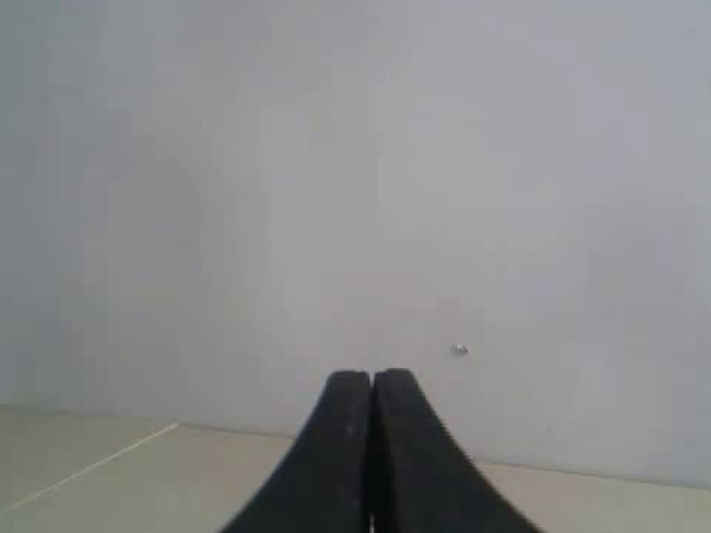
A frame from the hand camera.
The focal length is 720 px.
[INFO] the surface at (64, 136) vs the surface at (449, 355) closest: the surface at (449, 355)
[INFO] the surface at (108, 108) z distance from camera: 87.8 cm
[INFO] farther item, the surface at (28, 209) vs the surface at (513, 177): the surface at (28, 209)
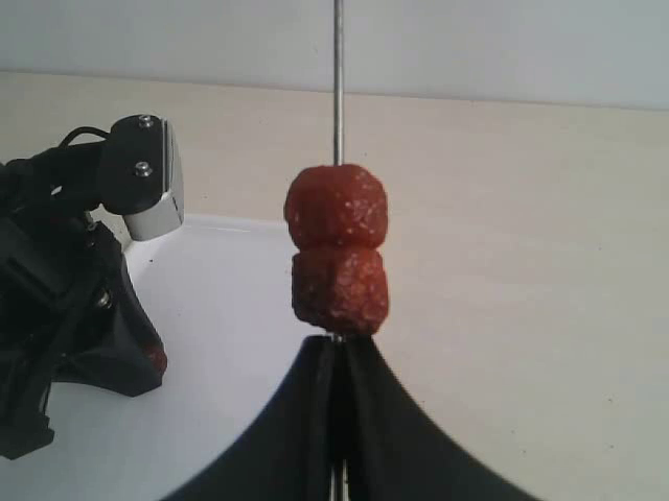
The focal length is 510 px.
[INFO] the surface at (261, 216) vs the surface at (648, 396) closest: the surface at (648, 396)
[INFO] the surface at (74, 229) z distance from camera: 23.0 cm
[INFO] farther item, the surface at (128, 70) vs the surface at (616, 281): the surface at (128, 70)
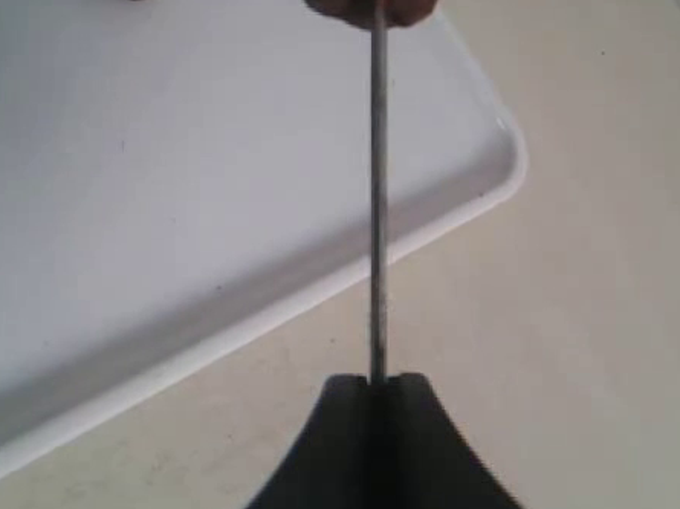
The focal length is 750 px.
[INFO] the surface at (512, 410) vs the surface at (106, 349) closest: the surface at (106, 349)
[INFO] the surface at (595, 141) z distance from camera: 34.5 cm
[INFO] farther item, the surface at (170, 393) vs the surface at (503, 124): the surface at (503, 124)
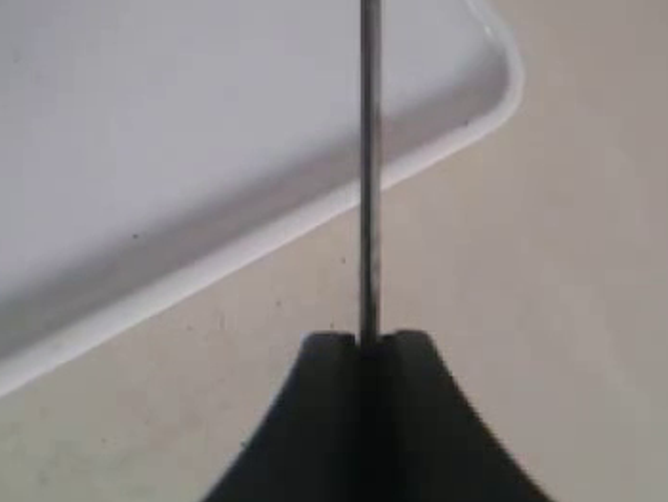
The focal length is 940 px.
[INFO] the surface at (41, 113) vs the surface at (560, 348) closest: the surface at (41, 113)
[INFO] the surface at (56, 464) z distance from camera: 20.7 cm
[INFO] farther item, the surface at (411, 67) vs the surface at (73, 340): the surface at (411, 67)
